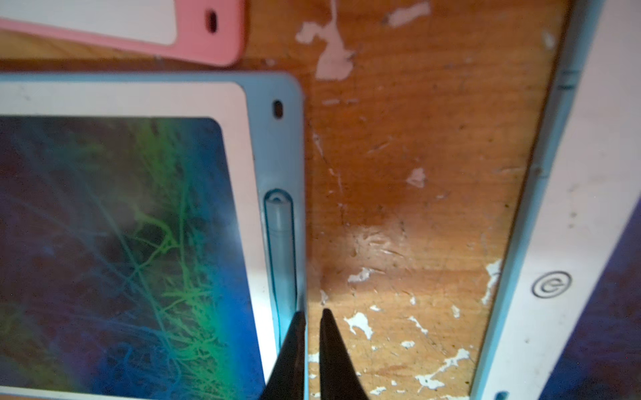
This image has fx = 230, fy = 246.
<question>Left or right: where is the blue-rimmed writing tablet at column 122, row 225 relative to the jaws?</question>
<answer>Left</answer>
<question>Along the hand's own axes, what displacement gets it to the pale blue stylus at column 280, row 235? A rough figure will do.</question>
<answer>Left: 1 cm, then up: 4 cm, then forward: 1 cm</answer>
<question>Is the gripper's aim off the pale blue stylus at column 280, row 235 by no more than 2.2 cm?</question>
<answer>No</answer>
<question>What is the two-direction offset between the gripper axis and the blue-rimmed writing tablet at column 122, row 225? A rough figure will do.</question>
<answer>Left: 7 cm, then up: 4 cm</answer>
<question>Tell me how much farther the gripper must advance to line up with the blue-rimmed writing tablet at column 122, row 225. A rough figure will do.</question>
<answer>1 cm</answer>
